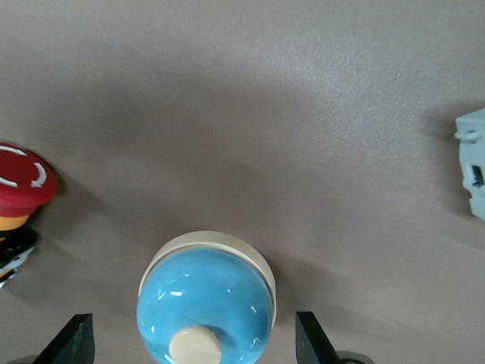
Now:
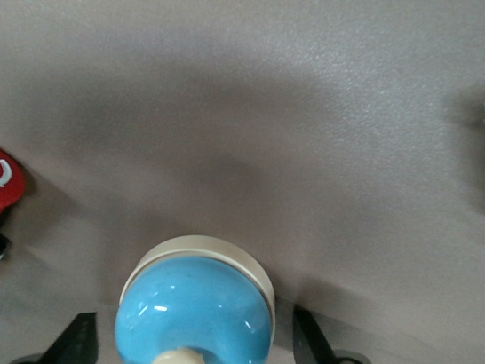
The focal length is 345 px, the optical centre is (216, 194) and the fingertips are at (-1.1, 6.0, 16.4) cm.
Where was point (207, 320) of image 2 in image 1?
[217, 303]
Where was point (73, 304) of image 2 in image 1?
[94, 291]
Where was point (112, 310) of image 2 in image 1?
[130, 298]
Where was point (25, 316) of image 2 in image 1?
[50, 303]
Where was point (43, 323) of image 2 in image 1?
[66, 309]
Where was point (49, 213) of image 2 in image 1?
[75, 211]
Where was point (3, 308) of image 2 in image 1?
[31, 295]
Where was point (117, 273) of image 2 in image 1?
[136, 263]
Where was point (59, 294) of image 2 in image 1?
[83, 283]
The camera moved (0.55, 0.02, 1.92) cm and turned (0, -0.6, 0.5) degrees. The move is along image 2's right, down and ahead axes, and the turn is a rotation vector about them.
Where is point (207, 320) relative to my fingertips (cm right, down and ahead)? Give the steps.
Same point in image 1: (217, 303)
Lens distortion: small
Corrected for the turn = (217, 303) rotated by (0, 0.6, -0.5) degrees = (222, 303)
Shift in y = 303 − 320 = -17 px
Pixels from centre = 303 − 194 = 109 px
Depth = (focal length × move down − pixels from centre × move ahead) / shift = (345 × 0.02 − 109 × 1.92) / (-17) = (6.9 − 209.28) / (-17) = -202.38 / (-17) = 11.9 cm
Right of the camera = (x − centre x) × depth / focal length = (207 − 216) × 11.9 / 345 = -0.3 cm
Down from the camera = (y − centre y) × depth / focal length = (320 − 194) × 11.9 / 345 = 4.3 cm
From the fingertips = (right, down, depth) − fingertips = (-0.3, 4.3, 11.9) − (-1.1, 6.0, 16.4) = (0.8, -1.7, -4.5) cm
Between the fingers? no
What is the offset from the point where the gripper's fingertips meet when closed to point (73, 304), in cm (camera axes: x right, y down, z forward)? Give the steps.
Same point in image 1: (94, 291)
Lens distortion: small
Corrected for the turn = (94, 291) rotated by (0, 0.6, -0.5) degrees = (99, 292)
Shift in x = 99 − 73 = 26 px
Pixels from centre = 99 − 216 = -117 px
Depth = (focal length × move right − pixels from centre × move ahead) / shift = (345 × 0.55 − (-117) × 1.92) / 26 = (189.75 − (-224.64)) / 26 = 414.39 / 26 = 15.9 cm
Right of the camera = (x − centre x) × depth / focal length = (73 − 216) × 15.9 / 345 = -6.6 cm
Down from the camera = (y − centre y) × depth / focal length = (304 − 194) × 15.9 / 345 = 5.1 cm
From the fingertips = (right, down, depth) − fingertips = (-6.6, 5.1, 15.9) − (-1.1, 6.0, 16.4) = (-5.5, -0.9, -0.5) cm
Between the fingers? no
